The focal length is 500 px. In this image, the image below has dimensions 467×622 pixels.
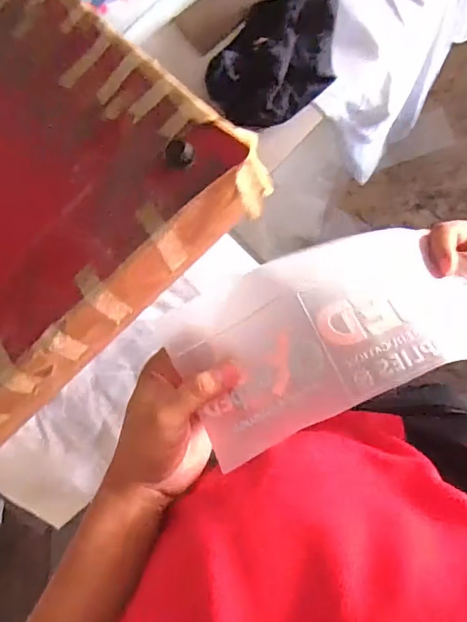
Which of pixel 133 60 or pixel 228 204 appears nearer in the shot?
pixel 228 204

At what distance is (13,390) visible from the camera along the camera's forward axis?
26.5cm

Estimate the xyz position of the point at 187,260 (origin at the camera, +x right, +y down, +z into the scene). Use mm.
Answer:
(-25, -28, 278)

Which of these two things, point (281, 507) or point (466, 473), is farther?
point (466, 473)

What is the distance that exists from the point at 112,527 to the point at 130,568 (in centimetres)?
3.2

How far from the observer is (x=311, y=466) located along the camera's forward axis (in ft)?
1.085

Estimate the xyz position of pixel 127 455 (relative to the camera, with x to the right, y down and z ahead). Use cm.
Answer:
(-7.5, 10.3, 35.7)

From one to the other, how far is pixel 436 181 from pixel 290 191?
41.2cm

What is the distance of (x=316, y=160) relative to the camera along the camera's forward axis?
4.303ft

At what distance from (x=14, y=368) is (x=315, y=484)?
0.616 ft

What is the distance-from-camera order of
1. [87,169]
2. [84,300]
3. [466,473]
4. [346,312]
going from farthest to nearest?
1. [466,473]
2. [346,312]
3. [87,169]
4. [84,300]

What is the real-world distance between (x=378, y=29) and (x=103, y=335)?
57.9 cm

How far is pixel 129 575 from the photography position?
0.349m

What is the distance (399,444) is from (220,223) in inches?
8.40

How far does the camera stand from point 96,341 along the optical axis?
27.9 cm

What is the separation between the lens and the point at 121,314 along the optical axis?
0.277 metres

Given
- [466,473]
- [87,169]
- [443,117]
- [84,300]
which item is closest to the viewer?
[84,300]

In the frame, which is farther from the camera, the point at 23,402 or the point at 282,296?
the point at 282,296

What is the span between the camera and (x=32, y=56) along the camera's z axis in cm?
33.2

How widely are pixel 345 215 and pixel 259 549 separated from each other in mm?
1255

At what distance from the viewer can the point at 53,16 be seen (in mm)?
333

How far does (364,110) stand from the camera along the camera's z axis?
0.683 meters

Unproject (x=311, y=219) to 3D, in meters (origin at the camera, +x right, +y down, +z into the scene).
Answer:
(0.218, -0.256, 1.402)
